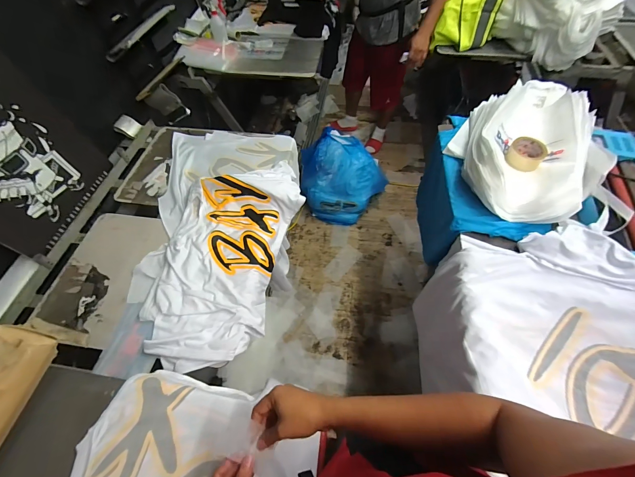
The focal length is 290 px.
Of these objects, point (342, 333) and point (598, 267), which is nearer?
point (598, 267)

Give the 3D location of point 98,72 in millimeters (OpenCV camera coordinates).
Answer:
(-790, -596, 1058)

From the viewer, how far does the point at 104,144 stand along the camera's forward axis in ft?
3.66

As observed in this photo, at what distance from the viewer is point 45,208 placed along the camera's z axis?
87.5 cm

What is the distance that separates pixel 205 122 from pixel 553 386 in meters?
1.81

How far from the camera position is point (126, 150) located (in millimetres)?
1120

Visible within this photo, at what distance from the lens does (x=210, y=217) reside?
925 millimetres

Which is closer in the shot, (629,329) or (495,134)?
(629,329)

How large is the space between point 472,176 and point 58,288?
1.22m

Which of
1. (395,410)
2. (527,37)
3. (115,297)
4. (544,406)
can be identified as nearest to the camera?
(395,410)

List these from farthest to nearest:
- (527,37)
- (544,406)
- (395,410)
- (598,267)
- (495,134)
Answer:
(527,37), (495,134), (598,267), (544,406), (395,410)

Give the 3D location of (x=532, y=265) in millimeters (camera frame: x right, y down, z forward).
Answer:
(544, 68, 742)

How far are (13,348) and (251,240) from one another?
0.66 meters

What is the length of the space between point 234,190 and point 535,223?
2.940 feet

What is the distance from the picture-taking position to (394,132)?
2434mm

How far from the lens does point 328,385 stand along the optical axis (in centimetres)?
139.1

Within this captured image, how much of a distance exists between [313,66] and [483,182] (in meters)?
1.02

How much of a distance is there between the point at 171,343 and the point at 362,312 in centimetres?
101.7

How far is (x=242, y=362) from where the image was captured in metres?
1.42

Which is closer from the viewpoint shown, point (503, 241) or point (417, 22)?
point (503, 241)

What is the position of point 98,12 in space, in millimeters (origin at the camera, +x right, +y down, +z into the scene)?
(-759, -783, 1019)

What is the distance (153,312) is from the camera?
76.2cm

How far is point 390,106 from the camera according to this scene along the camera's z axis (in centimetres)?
194.4
